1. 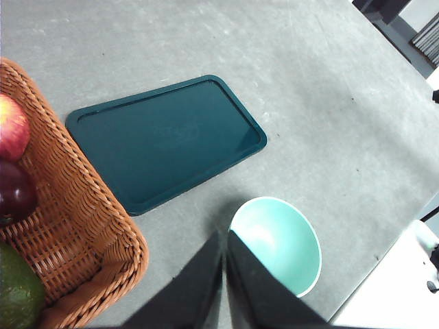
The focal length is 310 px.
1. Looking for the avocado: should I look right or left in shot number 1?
Left.
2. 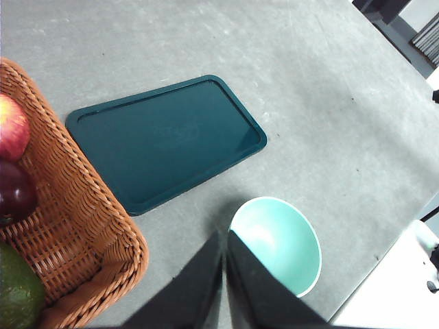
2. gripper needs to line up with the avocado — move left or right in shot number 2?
Left.
